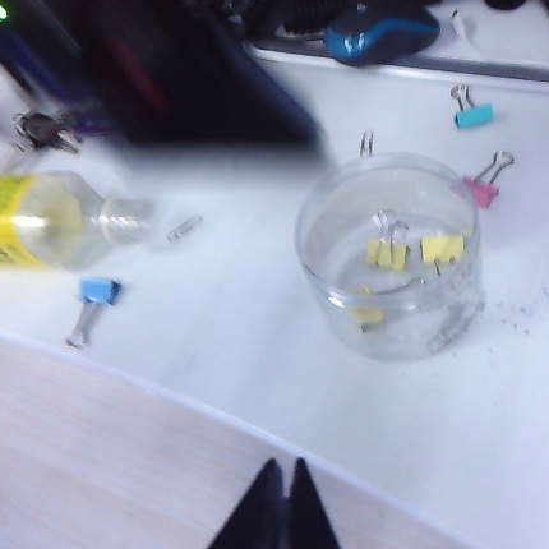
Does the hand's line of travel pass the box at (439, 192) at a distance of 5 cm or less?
No.
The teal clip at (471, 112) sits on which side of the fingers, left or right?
right
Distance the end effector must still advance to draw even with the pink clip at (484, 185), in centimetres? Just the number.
28.7
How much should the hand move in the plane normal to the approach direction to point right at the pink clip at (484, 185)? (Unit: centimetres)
9.6 to the right and 8.8 down
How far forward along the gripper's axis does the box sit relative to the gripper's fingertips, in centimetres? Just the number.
24.3
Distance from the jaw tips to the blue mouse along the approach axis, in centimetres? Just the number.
41.1
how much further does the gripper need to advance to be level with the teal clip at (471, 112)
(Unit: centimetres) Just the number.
34.2
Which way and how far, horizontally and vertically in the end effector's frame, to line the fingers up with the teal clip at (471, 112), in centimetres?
9.3 to the right and 5.8 down
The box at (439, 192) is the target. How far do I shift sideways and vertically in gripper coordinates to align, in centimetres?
6.0 to the right and 7.2 down
